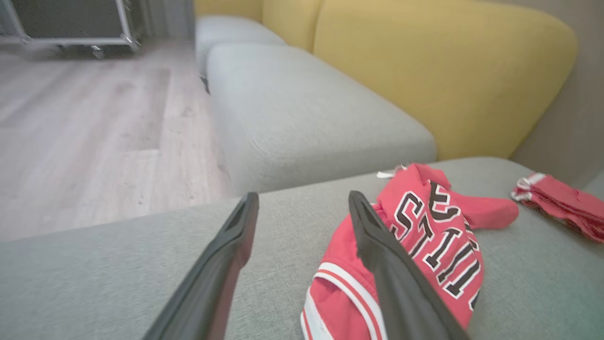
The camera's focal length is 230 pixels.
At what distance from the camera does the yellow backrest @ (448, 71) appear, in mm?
I'd say 659mm.
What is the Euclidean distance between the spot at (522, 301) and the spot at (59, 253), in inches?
About 19.4in, straight-line.
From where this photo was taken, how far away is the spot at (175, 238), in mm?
I'd estimate 251mm.
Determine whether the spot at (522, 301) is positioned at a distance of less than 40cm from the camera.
yes
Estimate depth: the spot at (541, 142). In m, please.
Its depth is about 0.706m.
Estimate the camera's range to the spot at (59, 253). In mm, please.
Roughly 223mm.
